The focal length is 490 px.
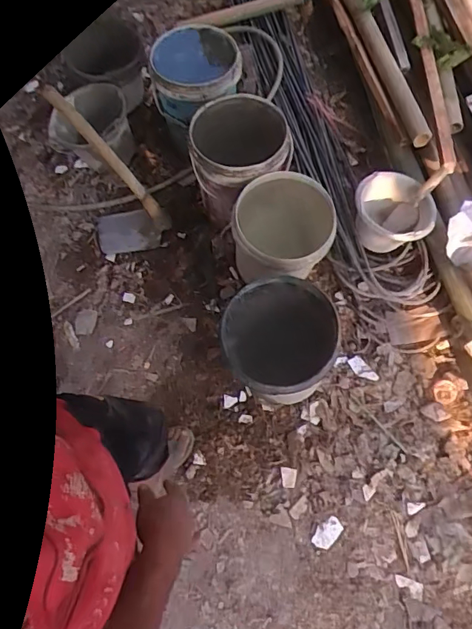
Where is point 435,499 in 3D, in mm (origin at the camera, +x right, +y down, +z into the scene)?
(561, 522, 1372)

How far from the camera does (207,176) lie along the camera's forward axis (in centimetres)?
152.9

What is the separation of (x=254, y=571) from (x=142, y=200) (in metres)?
1.246

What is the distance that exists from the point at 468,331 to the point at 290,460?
682 mm

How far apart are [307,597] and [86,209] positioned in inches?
59.79

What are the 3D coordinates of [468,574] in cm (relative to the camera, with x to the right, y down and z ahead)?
(61.9, 69.3, 129.6)

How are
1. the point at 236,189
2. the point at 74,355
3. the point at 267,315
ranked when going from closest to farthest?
the point at 267,315 < the point at 236,189 < the point at 74,355

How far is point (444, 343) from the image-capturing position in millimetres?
1544

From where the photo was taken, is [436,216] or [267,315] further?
[436,216]

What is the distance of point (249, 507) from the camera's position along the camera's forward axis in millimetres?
1435

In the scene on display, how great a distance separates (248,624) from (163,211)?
133.3 cm

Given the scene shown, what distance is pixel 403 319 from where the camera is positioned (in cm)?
157.8

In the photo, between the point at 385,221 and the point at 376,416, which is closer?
the point at 376,416

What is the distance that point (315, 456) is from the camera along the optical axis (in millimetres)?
1456

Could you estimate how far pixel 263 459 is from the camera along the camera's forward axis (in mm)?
1476

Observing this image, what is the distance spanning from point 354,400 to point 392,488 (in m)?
0.269

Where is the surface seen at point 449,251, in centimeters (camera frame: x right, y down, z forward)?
(64.6, -19.2, 147.7)

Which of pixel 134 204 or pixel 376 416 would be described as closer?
pixel 376 416

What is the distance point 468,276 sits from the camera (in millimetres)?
1457

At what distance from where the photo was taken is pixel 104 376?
1607mm

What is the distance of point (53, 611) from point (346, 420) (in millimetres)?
1206

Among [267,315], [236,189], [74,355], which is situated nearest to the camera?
[267,315]

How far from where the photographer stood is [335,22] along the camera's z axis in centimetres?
198.7
